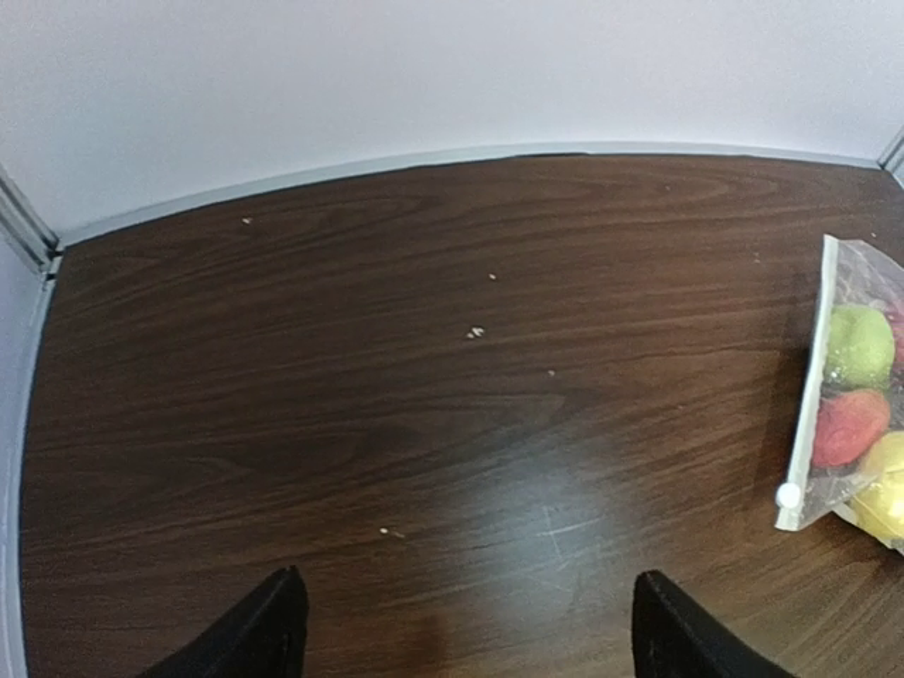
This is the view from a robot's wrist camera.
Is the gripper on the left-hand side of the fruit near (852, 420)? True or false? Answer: true
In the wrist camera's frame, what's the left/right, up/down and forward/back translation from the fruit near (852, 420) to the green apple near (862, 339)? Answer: right: 28 millimeters, up: 55 millimeters, forward: 18 millimeters
